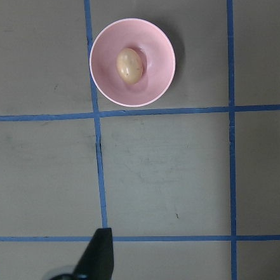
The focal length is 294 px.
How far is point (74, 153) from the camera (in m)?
0.536
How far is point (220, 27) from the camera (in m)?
0.489
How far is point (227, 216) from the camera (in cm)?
53.4
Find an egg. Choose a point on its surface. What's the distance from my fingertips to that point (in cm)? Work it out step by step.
Where the fingertips would meet: pixel (199, 234), depth ~ 16.0 cm
Egg: pixel (129, 64), depth ~ 47.3 cm
Forward = object depth - fingertip depth = 47.3 - 16.0 = 31.3 cm
Right of the fingertips ~ -8.9 cm
Down from the fingertips ~ -15.9 cm
Distance = sqrt(forward**2 + right**2 + down**2) = sqrt(31.3**2 + (-8.9)**2 + (-15.9)**2) = 36.2 cm
